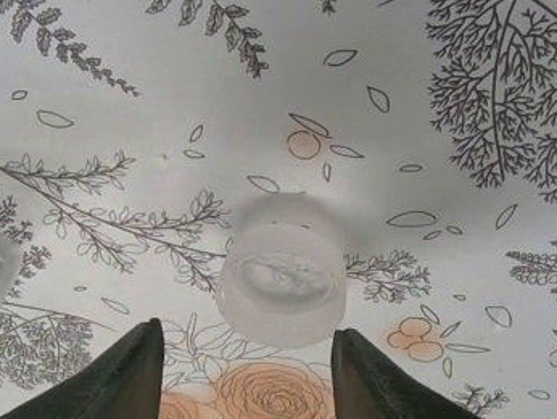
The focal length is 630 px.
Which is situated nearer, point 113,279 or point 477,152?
point 477,152

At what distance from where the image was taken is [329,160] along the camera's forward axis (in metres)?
0.15

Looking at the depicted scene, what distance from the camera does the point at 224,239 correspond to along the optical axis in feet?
0.53

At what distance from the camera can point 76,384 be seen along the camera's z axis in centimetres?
10.0

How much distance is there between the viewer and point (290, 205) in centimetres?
15.4

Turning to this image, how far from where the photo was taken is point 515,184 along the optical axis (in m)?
0.14

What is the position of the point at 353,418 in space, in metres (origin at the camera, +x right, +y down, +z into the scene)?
(0.014, 0.038, 0.113)

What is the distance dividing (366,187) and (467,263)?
0.03m

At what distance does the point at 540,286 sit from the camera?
15.8 centimetres

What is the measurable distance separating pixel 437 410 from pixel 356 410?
0.067 feet

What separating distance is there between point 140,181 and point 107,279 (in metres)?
0.04

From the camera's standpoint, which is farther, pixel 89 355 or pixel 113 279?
pixel 89 355

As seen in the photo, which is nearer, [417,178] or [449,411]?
[449,411]

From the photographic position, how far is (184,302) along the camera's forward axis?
0.579 ft

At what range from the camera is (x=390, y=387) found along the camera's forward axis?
3.97 inches

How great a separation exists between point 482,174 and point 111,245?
9.5 cm

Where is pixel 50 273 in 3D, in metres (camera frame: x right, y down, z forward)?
(-0.065, 0.018, 0.177)
